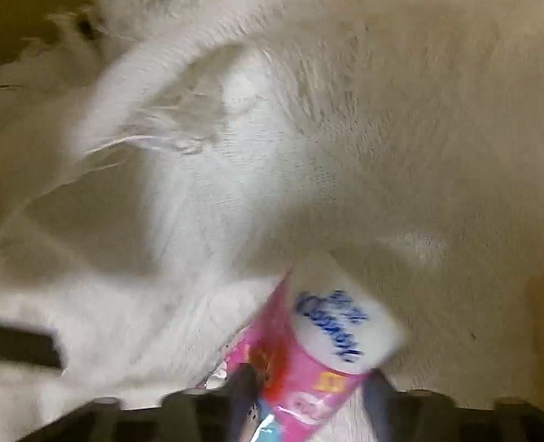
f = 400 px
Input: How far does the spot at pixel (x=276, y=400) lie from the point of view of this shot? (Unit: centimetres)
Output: about 11.1cm
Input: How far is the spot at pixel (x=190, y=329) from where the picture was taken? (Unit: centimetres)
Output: about 16.6cm
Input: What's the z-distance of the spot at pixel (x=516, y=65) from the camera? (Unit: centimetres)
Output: about 12.6cm
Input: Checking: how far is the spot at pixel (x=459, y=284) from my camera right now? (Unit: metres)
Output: about 0.147m
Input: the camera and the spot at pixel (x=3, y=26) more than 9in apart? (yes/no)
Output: no
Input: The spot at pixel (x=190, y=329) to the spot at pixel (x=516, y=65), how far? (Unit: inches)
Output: about 6.7in
